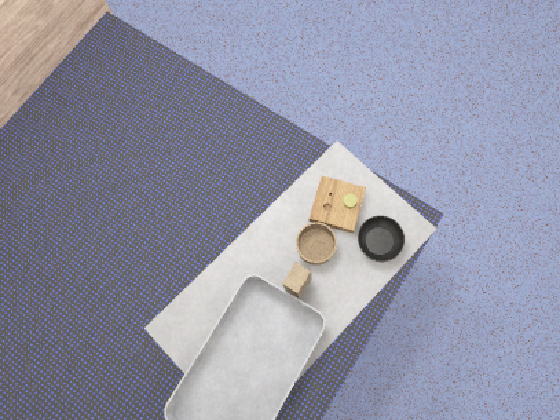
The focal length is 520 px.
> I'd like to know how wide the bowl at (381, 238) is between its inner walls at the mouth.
approximately 93 mm
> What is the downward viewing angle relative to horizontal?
approximately 75°
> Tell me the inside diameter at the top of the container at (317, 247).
approximately 76 mm
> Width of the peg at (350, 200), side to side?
approximately 28 mm
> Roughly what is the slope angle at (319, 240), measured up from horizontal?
approximately 1°
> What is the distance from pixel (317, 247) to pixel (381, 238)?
approximately 138 mm
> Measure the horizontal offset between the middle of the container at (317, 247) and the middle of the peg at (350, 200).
approximately 113 mm
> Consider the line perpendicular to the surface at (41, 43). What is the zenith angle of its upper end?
approximately 90°
